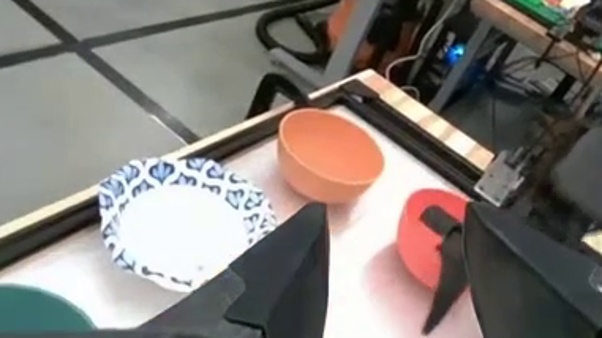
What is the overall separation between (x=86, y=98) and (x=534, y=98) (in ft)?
8.003

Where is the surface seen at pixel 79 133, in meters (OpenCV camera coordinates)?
(-0.757, -0.125, 1.829)

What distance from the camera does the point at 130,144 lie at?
187.2cm

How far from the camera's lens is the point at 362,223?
2.346 ft

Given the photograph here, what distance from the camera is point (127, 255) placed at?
504 millimetres

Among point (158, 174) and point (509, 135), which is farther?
point (509, 135)

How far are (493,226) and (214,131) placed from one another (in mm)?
2038

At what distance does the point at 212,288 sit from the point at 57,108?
2018 millimetres

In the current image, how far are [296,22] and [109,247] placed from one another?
2.756 meters

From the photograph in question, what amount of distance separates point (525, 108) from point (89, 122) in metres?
2.431

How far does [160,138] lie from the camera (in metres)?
1.949

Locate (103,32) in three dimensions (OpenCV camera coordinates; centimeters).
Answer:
(-87.9, -61.4, 233.9)

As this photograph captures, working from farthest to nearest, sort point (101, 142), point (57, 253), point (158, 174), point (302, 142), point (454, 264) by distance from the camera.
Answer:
point (101, 142)
point (302, 142)
point (158, 174)
point (57, 253)
point (454, 264)

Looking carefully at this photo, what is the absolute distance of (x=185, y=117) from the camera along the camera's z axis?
6.848ft

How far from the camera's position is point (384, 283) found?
0.643 m

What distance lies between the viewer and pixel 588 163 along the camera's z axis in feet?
1.212

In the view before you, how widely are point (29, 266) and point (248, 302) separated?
0.516 m

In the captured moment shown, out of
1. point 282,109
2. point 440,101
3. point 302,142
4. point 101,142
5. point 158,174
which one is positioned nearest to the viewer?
point 158,174

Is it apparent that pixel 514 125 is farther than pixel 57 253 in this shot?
Yes

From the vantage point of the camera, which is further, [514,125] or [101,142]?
[514,125]

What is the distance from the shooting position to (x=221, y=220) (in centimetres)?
61.9

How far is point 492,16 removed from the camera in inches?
79.18

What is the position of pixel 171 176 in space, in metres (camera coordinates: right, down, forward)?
(-0.151, 0.008, 0.623)
